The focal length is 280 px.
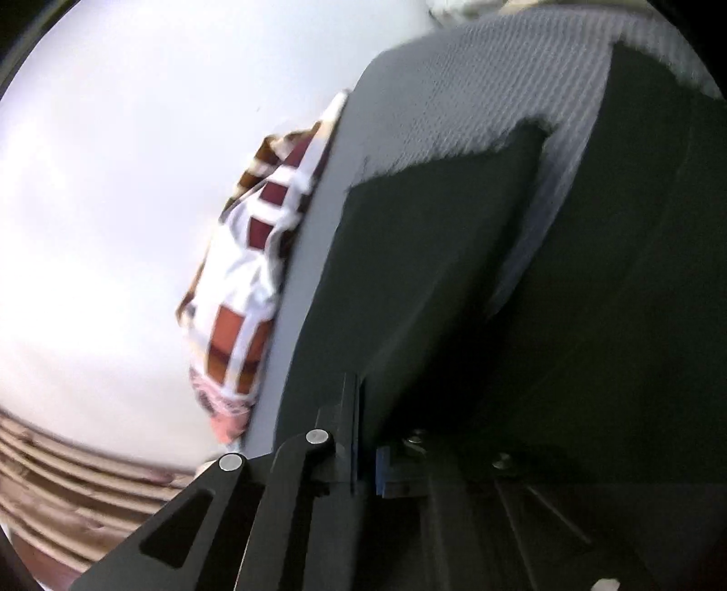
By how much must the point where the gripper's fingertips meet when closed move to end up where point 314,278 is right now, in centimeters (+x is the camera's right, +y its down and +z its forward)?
(-5.4, -7.0, 17.5)

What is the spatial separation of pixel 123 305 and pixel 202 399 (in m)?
0.31

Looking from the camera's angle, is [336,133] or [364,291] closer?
[364,291]

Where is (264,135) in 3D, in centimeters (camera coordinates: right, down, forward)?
(-17.5, -31.0, 40.8)

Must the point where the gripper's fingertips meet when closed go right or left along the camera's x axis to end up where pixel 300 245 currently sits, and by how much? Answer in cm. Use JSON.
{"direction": "left", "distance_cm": 8.7}

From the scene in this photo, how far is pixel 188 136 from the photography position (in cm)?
36.1

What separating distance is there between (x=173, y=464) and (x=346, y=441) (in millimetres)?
1483

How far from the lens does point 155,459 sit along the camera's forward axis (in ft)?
3.08

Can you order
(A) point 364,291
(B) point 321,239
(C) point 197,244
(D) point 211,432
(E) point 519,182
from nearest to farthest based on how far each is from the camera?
(E) point 519,182
(A) point 364,291
(B) point 321,239
(C) point 197,244
(D) point 211,432

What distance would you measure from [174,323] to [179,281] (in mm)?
126

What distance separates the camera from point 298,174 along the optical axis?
34.3 centimetres

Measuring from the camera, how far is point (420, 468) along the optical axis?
6.8 centimetres

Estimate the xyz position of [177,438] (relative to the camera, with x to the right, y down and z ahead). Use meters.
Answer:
(-0.748, 0.525, 0.864)

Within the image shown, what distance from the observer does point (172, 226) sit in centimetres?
45.2

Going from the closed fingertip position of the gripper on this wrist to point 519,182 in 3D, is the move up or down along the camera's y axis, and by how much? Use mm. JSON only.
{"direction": "up", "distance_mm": 90}

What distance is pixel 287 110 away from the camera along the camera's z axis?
39.1cm

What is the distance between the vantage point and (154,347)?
23.57 inches

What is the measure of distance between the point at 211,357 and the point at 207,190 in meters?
0.31

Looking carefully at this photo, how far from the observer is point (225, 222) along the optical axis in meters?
0.42

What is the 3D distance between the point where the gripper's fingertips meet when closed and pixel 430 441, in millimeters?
56

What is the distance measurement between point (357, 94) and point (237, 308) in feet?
1.19

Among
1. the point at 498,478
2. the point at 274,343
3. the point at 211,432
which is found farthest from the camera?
the point at 211,432

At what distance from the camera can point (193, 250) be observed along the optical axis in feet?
1.63

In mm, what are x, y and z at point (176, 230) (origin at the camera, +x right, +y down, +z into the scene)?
(-377, -160, 459)

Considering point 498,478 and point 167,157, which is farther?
point 167,157

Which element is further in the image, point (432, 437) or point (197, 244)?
point (197, 244)

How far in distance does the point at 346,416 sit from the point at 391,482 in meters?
0.03
